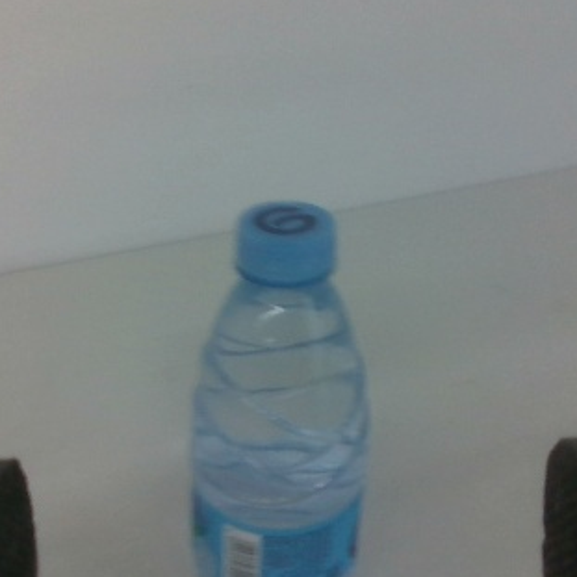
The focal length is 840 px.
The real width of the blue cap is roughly 3.0 cm.
